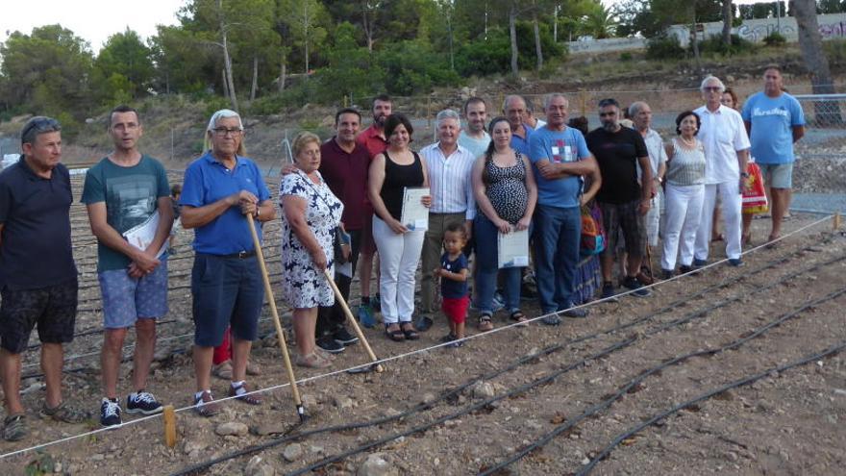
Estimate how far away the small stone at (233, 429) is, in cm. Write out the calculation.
Edges: (215, 428), (248, 429)
Real span ≈ 17.9 cm
Apparent span = √((248 - 215)² + (429 - 428)²) = 33 px
Focal length ≈ 820 px
Depth = focal length × real span / apparent span = 820 × 17.9 / 33 = 444.8 cm
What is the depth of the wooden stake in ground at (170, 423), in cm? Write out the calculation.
Edges: (168, 405), (171, 447)
Real span ≈ 21.9 cm
Apparent span = √((171 - 168)² + (447 - 405)²) = 42 px
Depth = focal length × real span / apparent span = 820 × 21.9 / 42 = 427.6 cm
